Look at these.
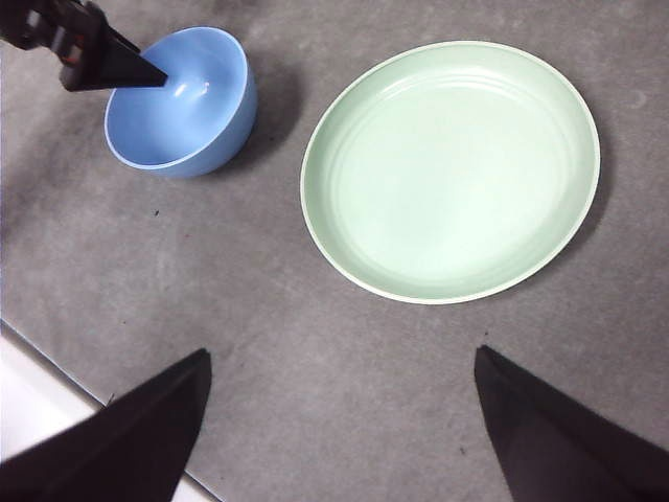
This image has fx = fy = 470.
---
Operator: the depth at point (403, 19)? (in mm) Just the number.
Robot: 409
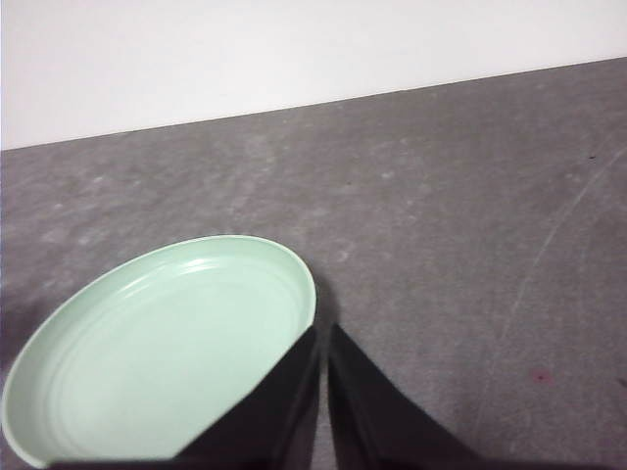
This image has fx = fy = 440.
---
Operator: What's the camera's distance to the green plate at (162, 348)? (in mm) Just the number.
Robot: 308
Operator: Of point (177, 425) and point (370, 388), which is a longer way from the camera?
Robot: point (177, 425)
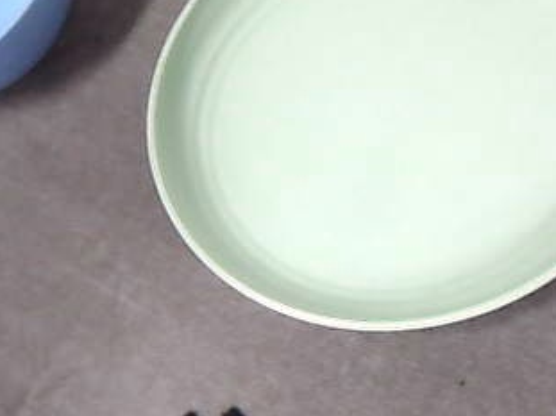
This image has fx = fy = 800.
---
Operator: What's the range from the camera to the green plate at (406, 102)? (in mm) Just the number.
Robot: 348
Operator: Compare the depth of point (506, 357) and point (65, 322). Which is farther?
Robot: point (65, 322)
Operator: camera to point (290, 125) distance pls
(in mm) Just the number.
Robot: 356
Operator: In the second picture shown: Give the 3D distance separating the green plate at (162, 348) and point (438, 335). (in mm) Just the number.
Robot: 187
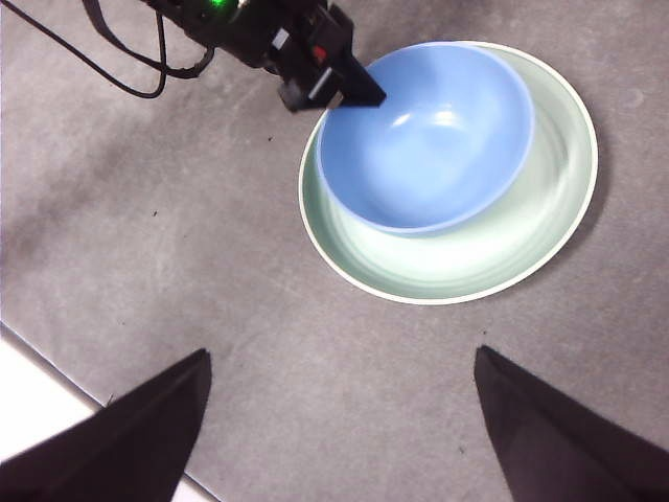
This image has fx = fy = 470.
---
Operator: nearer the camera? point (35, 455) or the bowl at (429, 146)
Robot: point (35, 455)
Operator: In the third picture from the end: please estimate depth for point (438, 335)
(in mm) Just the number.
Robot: 270
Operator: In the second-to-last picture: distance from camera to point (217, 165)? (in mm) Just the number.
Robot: 355
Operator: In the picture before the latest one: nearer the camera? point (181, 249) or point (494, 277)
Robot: point (494, 277)
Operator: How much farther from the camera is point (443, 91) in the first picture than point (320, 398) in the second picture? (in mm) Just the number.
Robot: 114
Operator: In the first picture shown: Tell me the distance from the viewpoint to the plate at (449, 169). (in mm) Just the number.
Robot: 342
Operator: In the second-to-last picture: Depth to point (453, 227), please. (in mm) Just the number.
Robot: 323
